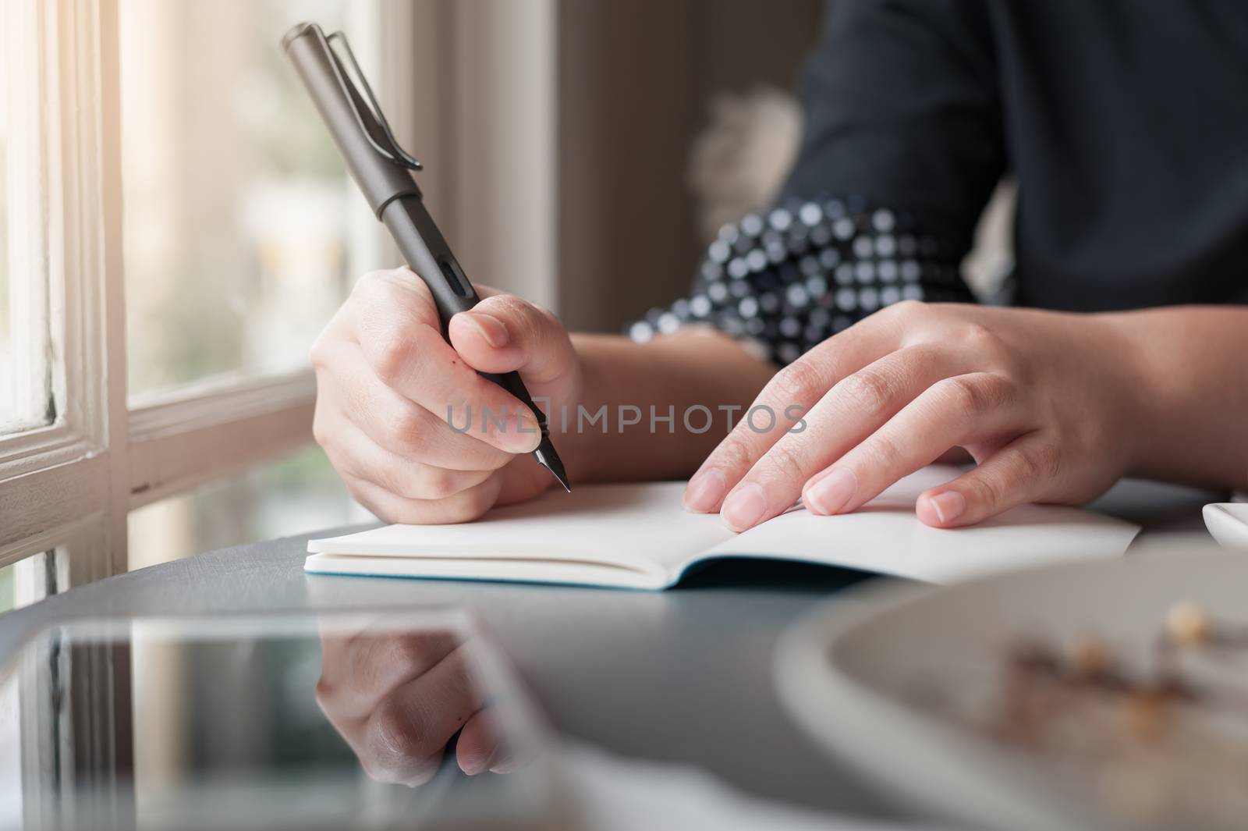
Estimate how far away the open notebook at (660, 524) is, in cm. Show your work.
Endpoints: (307, 545), (1138, 529)
Physical span: about 27.9 cm
Apparent span = sqrt((1138 - 307)^2 + (545 - 529)^2) = 831 px
Focal length: about 1060 px
Distance from the camera = focal length * physical span / apparent span = 1060 * 27.9 / 831 = 35.6 cm
